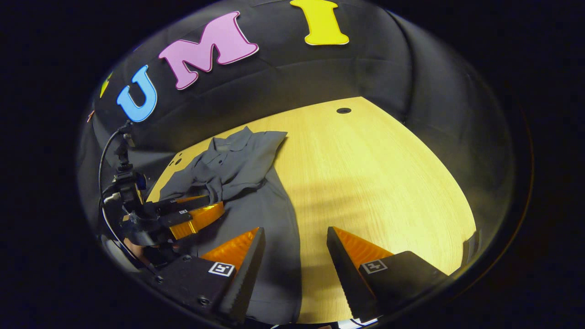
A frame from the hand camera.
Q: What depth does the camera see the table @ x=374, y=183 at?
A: 233 millimetres
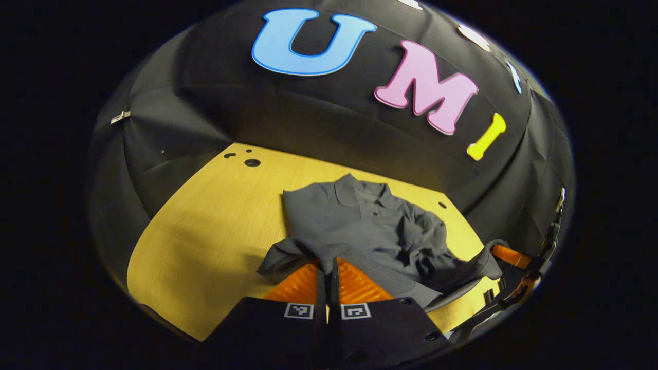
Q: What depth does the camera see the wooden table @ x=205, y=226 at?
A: 258 millimetres
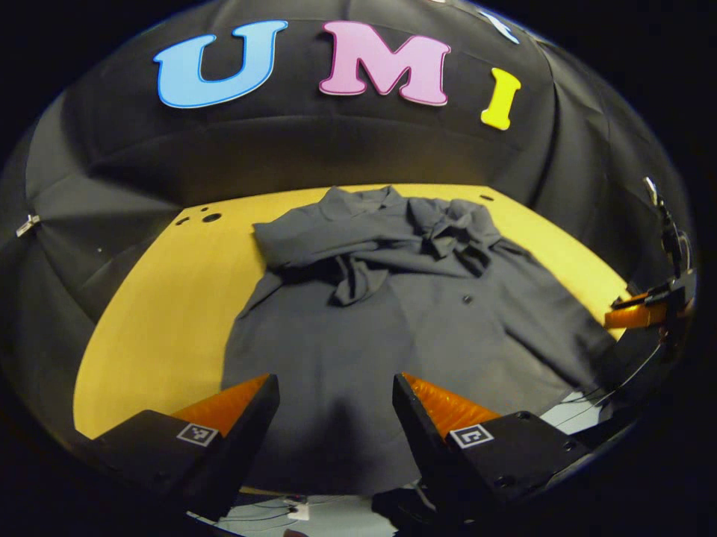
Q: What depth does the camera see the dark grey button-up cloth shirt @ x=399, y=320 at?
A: 272 millimetres
